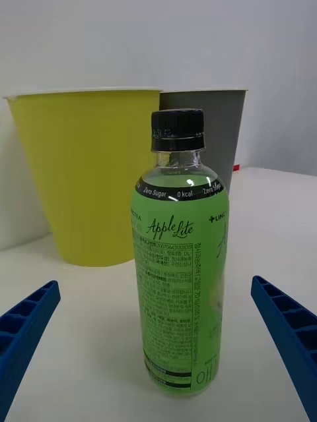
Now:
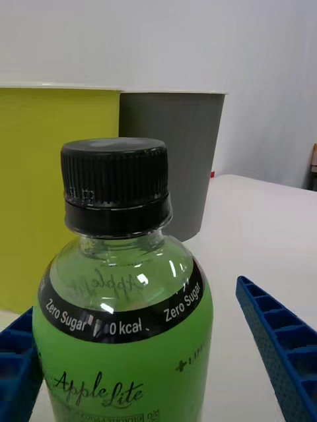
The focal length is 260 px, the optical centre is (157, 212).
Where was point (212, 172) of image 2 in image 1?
[237, 165]
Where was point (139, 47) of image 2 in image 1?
[170, 54]
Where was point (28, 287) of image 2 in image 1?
[92, 241]
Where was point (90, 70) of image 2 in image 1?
[131, 75]
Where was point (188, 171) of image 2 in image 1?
[214, 156]
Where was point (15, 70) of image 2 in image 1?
[76, 78]
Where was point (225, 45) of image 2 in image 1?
[247, 48]
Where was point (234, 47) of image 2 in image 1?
[256, 49]
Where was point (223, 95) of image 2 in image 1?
[244, 91]
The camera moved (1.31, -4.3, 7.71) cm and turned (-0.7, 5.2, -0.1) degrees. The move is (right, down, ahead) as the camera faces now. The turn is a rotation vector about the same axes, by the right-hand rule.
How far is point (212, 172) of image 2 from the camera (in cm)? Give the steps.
Same point in image 1: (237, 165)
Lens distortion: small
Corrected for the turn = (237, 165) rotated by (0.7, -5.2, 0.1) degrees = (212, 163)
Parallax in y = 163 - 172 = -9 px, too small to triangulate
Depth by eye: about 76.6 cm
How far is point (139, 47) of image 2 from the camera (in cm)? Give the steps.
Same point in image 1: (170, 54)
Lens distortion: small
Corrected for the turn = (170, 54) rotated by (0.7, -5.2, 0.1) degrees = (147, 50)
Parallax in x = 147 - 139 = 8 px, too small to triangulate
Depth by eye: about 47.2 cm
